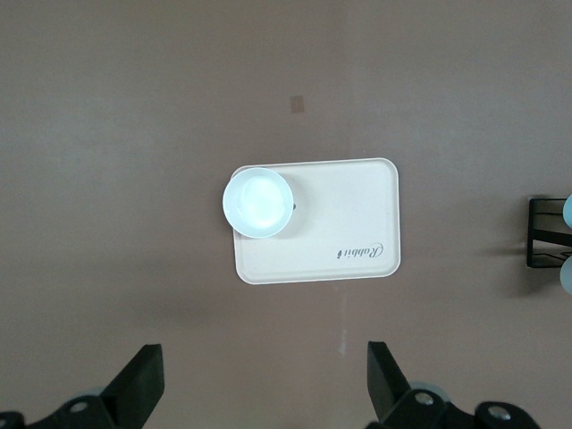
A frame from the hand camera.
[request] how far away is pixel (208,319) from the camera in this shot
I need it in inches.
[reply] Depth: 26.0 in.
[request] Estimate the distance from the camera to pixel (291,273). I need it in inches.
[reply] 25.6 in from the camera.
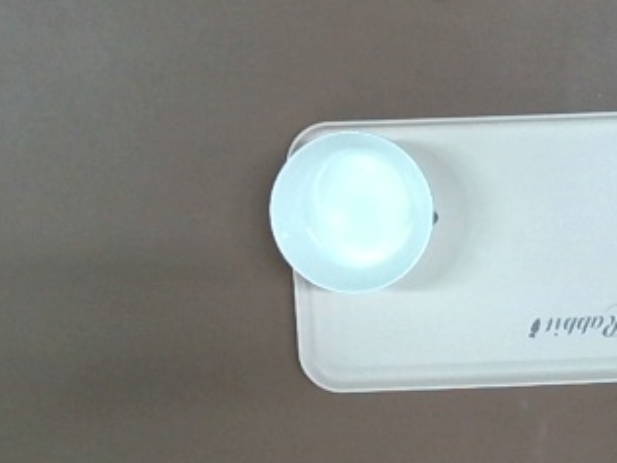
[request] how far away is pixel (262,201) from the camera in this shot
I need it in inches.
[reply] Depth: 24.5 in.
[request] Estimate the distance from the camera to pixel (67,448). I need it in inches.
[reply] 26.5 in from the camera.
